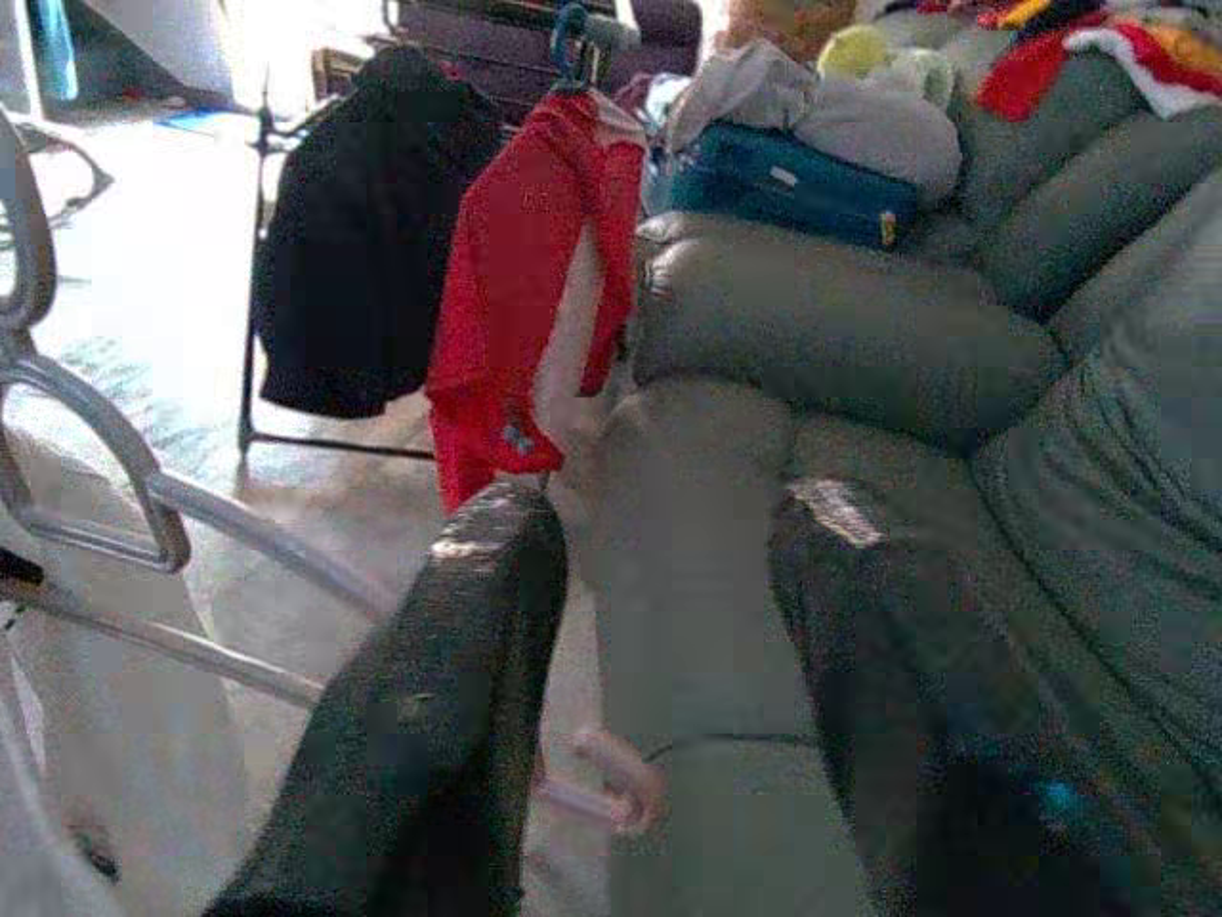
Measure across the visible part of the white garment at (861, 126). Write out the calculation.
Physical size ≈ 41.8 cm
Endpoints: (690, 89), (959, 147)
Apparent size = √((959 − 690)² + (147 − 89)²) = 275 px
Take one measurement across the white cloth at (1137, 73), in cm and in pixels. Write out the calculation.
Physical size ≈ 19.0 cm
Endpoints: (1076, 33), (1193, 109)
Apparent size = √((1193 − 1076)² + (109 − 33)²) = 140 px
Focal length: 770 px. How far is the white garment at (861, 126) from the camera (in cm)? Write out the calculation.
Distance from the camera = focal length × physical size ÷ apparent size = 770 × 41.8 ÷ 275 = 117.0 cm
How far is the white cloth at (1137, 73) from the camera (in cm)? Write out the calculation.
Distance from the camera = focal length × physical size ÷ apparent size = 770 × 19.0 ÷ 140 = 104.5 cm
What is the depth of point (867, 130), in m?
1.120
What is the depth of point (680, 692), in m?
0.585
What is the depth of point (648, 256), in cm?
101.5
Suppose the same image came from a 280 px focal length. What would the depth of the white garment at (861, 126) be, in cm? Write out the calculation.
Distance from the camera = focal length × physical size ÷ apparent size = 280 × 41.8 ÷ 275 = 42.6 cm
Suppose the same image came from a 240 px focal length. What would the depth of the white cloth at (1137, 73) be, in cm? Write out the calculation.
Distance from the camera = focal length × physical size ÷ apparent size = 240 × 19.0 ÷ 140 = 32.6 cm
